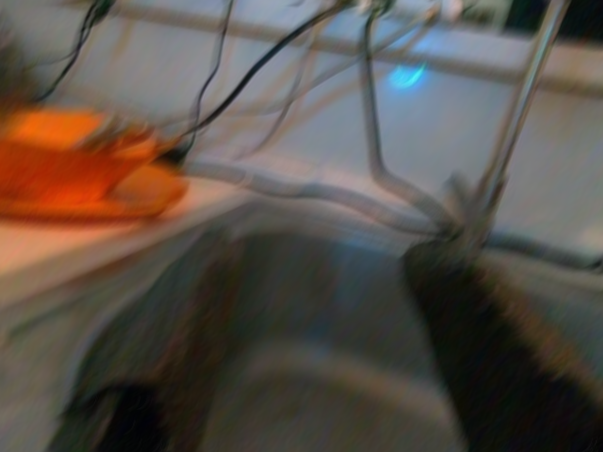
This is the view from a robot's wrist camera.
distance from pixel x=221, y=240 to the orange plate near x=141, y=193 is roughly 31 cm
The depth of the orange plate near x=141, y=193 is 37 cm.
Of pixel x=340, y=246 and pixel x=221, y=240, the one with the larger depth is pixel x=340, y=246.
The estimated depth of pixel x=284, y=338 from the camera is 42 cm.
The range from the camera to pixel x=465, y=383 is 7 cm.
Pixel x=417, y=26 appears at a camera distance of 42 cm.
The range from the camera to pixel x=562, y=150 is 43 cm.
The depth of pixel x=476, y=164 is 45 cm.
